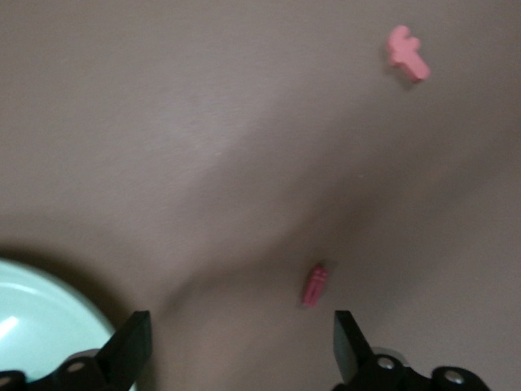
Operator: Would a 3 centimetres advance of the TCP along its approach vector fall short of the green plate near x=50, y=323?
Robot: Yep
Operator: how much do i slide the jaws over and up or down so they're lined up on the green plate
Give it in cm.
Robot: 13.1 centimetres to the left, then 2.4 centimetres down
